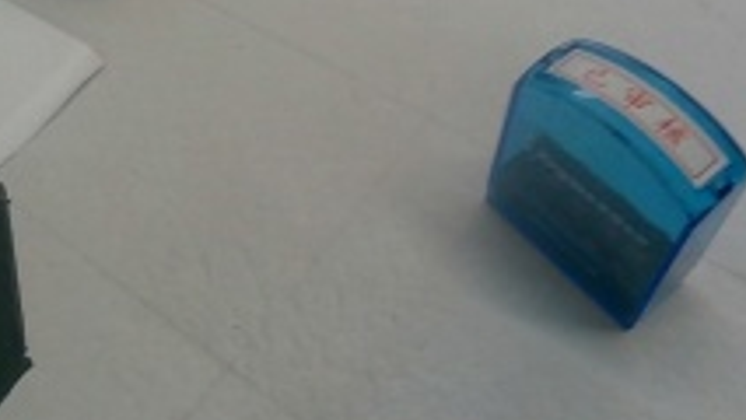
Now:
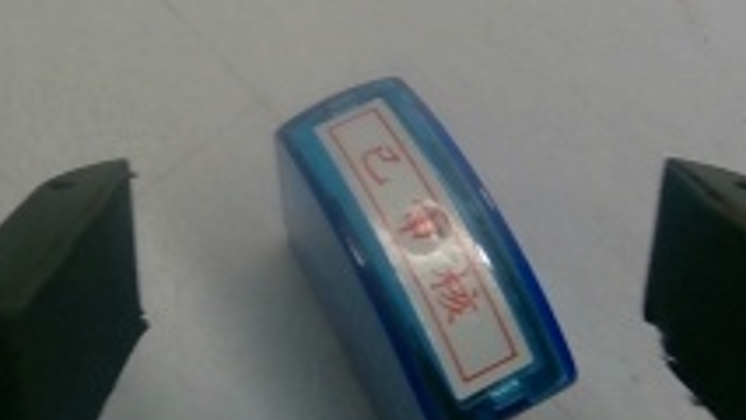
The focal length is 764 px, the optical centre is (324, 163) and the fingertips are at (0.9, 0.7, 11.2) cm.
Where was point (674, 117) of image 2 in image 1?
[719, 69]
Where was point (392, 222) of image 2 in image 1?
[619, 101]
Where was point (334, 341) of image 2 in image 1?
[543, 257]
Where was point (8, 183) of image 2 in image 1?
[265, 211]
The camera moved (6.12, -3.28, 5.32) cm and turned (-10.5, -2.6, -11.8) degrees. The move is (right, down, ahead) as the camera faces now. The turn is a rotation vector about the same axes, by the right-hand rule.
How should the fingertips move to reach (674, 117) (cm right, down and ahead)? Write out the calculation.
Same point in image 1: (719, 69)
Lens distortion: small
Without the rotation = (719, 69) rotated by (10.5, 2.6, 11.8) degrees = (803, 12)
Parallax in x = 803 - 674 = 129 px
Pixels from centre = 803 - 324 = 479 px
Depth = (focal length * move right - pixels from centre * move ahead) / parallax = (764 * 6.12 - 479 * 5.32) / 129 = (4675.68 - 2548.28) / 129 = 2127.4 / 129 = 16.5 cm
Right of the camera = (x - centre x) * depth / focal length = (674 - 324) * 16.5 / 764 = 7.6 cm
Down from the camera = (y - centre y) * depth / focal length = (117 - 163) * 16.5 / 764 = -1.0 cm
Offset = (right, down, depth) - fingertips = (7.6, -1.0, 16.5) - (0.9, 0.7, 11.2) = (6.7, -1.7, 5.3) cm
Would the fingertips close on that exact spot? no
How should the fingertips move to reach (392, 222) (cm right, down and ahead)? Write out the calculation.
Same point in image 1: (619, 101)
Lens distortion: small
Without the rotation = (619, 101) rotated by (10.5, 2.6, 11.8) degrees = (689, 24)
Parallax in x = 689 - 392 = 297 px
Pixels from centre = 689 - 324 = 365 px
Depth = (focal length * move right - pixels from centre * move ahead) / parallax = (764 * 6.12 - 365 * 5.32) / 297 = (4675.68 - 1941.8) / 297 = 2733.88 / 297 = 9.2 cm
Right of the camera = (x - centre x) * depth / focal length = (392 - 324) * 9.2 / 764 = 0.8 cm
Down from the camera = (y - centre y) * depth / focal length = (222 - 163) * 9.2 / 764 = 0.7 cm
Offset = (right, down, depth) - fingertips = (0.8, 0.7, 9.2) - (0.9, 0.7, 11.2) = (-0.1, 0.0, -2.0) cm
Would the fingertips close on that exact spot? yes
